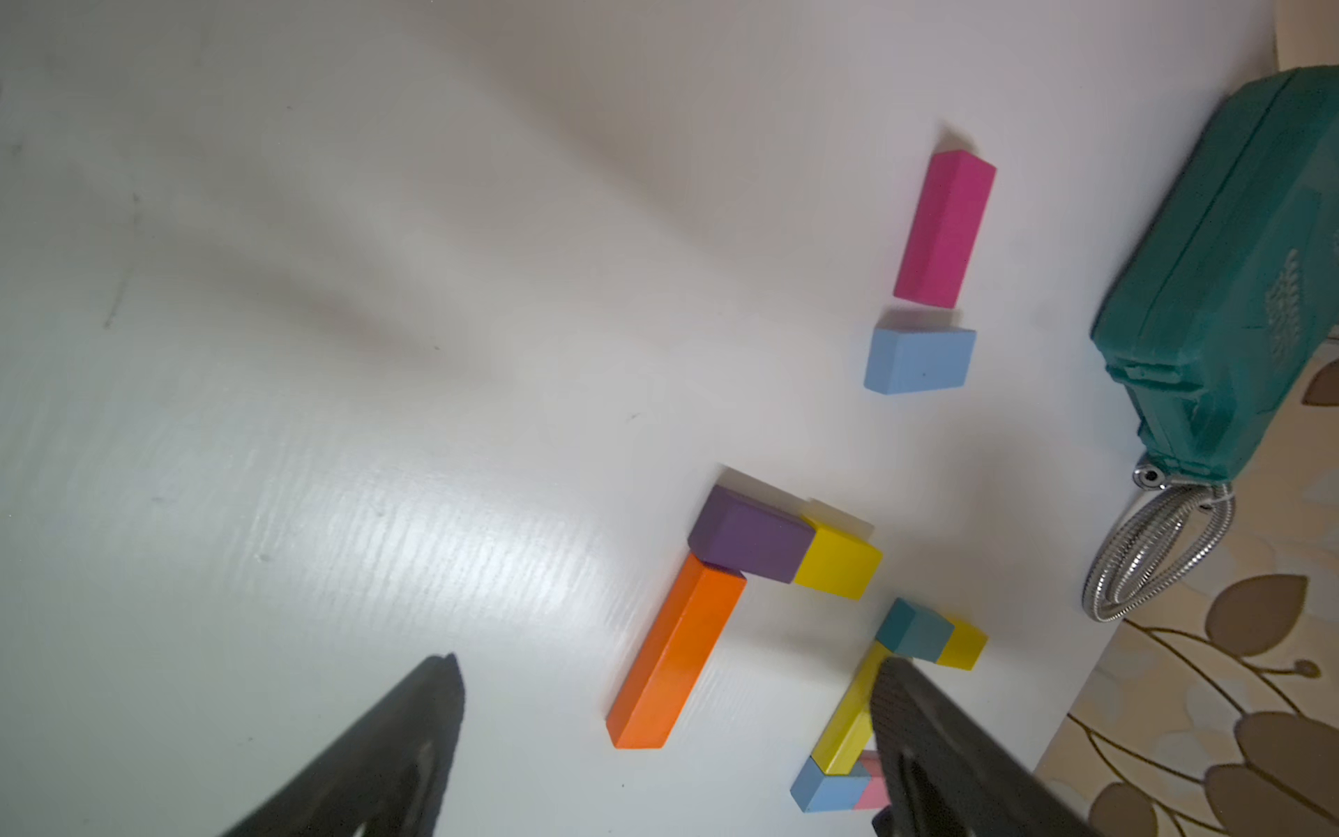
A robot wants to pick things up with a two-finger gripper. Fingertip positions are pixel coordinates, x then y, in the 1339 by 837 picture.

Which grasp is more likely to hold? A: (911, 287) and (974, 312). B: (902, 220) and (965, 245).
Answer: B

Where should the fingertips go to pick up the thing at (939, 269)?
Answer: [[877, 243], [974, 259]]

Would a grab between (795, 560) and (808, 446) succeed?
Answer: No

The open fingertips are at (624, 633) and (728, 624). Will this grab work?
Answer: Yes

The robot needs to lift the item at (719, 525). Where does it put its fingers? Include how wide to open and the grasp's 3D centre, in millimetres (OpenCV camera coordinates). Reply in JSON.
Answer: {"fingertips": [[776, 597], [859, 506]], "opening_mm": 65, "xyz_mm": [80, 67, 250]}

